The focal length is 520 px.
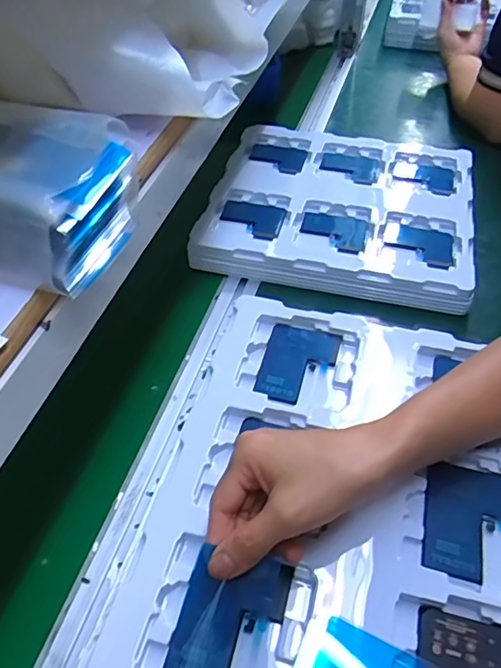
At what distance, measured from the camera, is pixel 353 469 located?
0.29m

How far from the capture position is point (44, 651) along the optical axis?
14.54 inches

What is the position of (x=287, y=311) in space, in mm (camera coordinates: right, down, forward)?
(33, -20, 459)

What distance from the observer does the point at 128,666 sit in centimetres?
29.2

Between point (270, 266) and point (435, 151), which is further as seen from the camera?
point (435, 151)

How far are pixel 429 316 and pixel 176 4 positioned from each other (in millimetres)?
390

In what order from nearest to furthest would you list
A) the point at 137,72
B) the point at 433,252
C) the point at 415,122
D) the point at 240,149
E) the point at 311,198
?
the point at 137,72, the point at 433,252, the point at 311,198, the point at 240,149, the point at 415,122

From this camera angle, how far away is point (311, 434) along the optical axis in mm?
313

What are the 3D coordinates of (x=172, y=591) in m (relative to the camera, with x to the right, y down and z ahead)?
(-0.049, 0.162, 0.323)

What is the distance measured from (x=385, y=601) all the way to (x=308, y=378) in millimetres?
175

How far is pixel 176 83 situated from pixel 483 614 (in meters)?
0.39

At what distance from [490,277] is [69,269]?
0.48 m

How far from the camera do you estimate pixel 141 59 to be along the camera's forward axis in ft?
1.09

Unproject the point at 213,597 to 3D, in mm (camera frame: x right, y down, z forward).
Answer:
(-23, 165, 322)

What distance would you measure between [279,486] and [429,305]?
1.111ft

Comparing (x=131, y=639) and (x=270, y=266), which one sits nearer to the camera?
(x=131, y=639)

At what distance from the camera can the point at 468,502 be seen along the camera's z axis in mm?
356

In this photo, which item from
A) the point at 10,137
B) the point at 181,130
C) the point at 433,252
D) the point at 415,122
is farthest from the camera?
the point at 415,122

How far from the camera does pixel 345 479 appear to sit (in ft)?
0.95

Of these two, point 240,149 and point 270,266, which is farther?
point 240,149

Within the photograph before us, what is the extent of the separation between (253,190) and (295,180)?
0.183ft

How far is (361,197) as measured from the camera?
63.0cm

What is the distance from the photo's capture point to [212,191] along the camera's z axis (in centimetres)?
65.9
